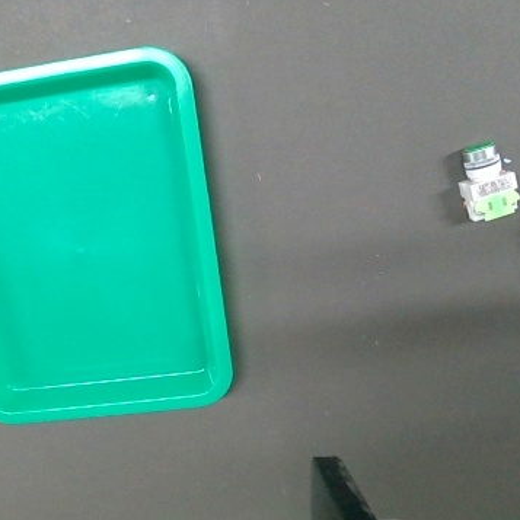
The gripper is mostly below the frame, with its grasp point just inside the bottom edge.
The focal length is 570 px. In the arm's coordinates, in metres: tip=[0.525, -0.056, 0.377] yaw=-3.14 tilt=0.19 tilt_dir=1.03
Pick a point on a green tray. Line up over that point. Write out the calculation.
Green tray: at (66, 233)
Going straight down, the gripper lands at: (212, 253)
Error right in the image ≈ -0.141 m
Error up in the image ≈ 0.014 m
Image right, in the arm's axes = (cos(yaw), sin(yaw)) = (cos(-3.14), sin(-3.14)) = (-1.000, -0.002)
Image up, in the arm's axes = (-sin(yaw), cos(yaw)) = (0.002, -1.000)
Move = error right × image right + error up × image up = -0.141 × (-1.000, -0.002) + 0.014 × (0.002, -1.000) = (0.141, -0.014) m
Target = tip + move = (0.525, -0.056) + (0.141, -0.014) = (0.666, -0.070) m
Distance to move = √(0.141² + (-0.014)²) = 0.142 m
Lined up before moving (within 0.02 m)? 0.142 ≥ 0.02, so no
